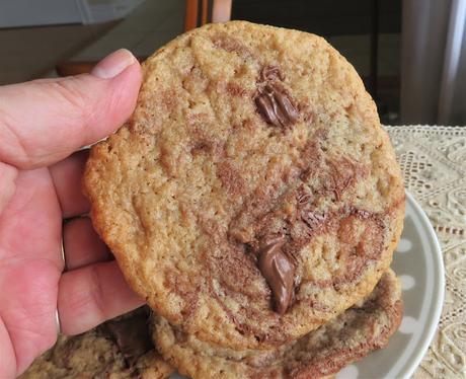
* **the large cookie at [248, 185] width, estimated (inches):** 4
